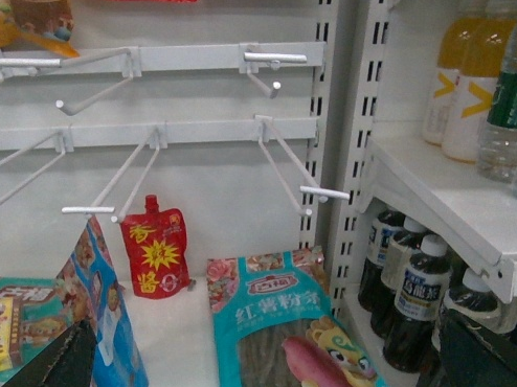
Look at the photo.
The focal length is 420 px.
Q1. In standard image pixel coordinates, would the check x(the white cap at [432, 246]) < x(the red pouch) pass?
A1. no

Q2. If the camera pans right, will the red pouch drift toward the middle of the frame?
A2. no

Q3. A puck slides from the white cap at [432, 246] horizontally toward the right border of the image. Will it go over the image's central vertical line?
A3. no

